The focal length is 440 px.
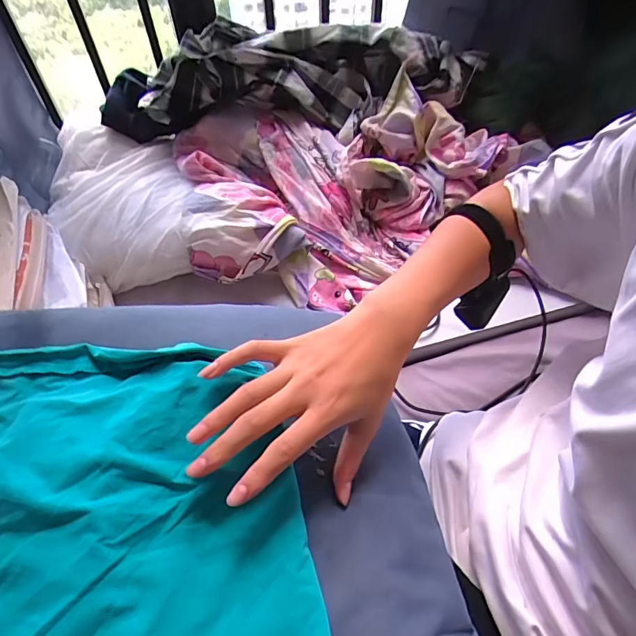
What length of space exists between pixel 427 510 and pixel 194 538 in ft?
0.621

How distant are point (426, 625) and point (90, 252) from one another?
2.050ft

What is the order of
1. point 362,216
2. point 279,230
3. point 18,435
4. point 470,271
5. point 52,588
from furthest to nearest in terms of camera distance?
point 362,216 > point 279,230 > point 470,271 > point 18,435 > point 52,588

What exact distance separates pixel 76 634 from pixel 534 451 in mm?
350

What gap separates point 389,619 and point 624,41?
1005 millimetres

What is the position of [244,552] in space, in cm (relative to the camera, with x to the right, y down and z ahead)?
(-5.1, 16.2, 30.3)

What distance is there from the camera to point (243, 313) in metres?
0.456

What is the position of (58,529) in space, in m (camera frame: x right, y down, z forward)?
(-0.164, 0.133, 0.277)

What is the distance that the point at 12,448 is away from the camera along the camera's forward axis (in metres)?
0.302

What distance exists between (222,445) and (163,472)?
4.9 cm

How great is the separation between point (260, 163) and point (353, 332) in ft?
1.642

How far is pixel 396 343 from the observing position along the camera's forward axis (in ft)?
1.149

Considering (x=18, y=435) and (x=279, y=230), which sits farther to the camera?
(x=279, y=230)

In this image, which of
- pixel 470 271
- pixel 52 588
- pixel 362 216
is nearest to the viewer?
pixel 52 588

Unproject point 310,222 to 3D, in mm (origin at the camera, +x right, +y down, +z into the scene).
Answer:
(-11, -150, 688)

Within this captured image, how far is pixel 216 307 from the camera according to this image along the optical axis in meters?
0.455

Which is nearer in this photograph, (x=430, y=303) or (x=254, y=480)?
(x=254, y=480)

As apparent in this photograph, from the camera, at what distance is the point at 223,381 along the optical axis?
1.119ft

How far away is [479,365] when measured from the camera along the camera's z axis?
0.620 m

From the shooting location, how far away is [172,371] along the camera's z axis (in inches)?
13.51

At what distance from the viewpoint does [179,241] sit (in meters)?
0.632

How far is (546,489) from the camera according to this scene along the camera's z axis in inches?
13.53
